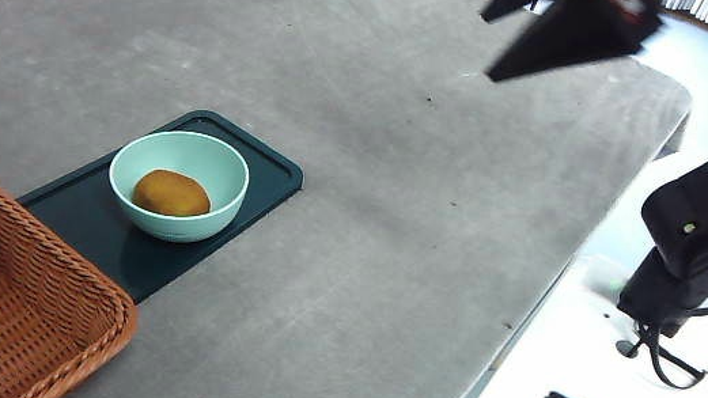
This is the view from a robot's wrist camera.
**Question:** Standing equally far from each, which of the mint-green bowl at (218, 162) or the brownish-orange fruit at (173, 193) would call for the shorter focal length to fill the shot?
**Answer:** the mint-green bowl

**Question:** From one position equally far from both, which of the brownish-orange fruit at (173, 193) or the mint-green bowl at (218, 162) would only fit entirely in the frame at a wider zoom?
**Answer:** the mint-green bowl

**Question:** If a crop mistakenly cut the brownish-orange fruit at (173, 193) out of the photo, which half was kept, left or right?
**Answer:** right

